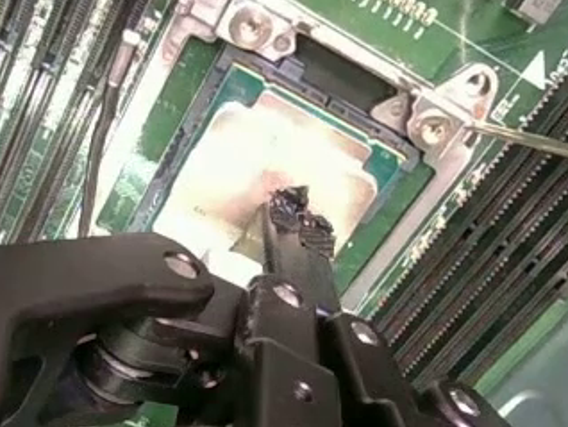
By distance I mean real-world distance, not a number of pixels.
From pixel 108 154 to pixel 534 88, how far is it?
0.098 m

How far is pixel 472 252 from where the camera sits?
18.4 cm

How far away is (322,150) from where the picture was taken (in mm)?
161

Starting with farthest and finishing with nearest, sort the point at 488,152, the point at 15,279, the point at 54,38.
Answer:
1. the point at 488,152
2. the point at 54,38
3. the point at 15,279

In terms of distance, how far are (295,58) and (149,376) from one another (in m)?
0.082

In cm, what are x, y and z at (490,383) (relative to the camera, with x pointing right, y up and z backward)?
(5.9, -4.9, -20.3)

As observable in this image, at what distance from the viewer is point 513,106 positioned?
16.7 centimetres

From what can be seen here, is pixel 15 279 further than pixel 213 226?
No

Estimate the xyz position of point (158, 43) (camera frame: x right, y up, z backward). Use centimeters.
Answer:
(-2.7, 3.6, -15.4)

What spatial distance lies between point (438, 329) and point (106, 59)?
0.361 feet

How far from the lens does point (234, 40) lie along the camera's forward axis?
15.0cm

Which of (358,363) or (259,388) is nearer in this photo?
(259,388)

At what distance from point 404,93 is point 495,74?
0.82 inches

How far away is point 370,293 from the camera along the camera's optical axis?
0.187m

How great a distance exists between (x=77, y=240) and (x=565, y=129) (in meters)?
0.116

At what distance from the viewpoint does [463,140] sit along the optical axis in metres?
0.167

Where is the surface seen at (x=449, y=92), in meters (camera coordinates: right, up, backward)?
(0.036, 0.027, -0.163)

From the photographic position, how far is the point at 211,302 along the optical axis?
0.119 m

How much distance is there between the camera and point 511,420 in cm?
19.8

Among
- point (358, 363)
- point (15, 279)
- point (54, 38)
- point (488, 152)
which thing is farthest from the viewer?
point (488, 152)

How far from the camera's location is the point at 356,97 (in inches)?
6.45

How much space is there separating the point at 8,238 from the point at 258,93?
72 millimetres

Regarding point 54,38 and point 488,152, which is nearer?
point 54,38
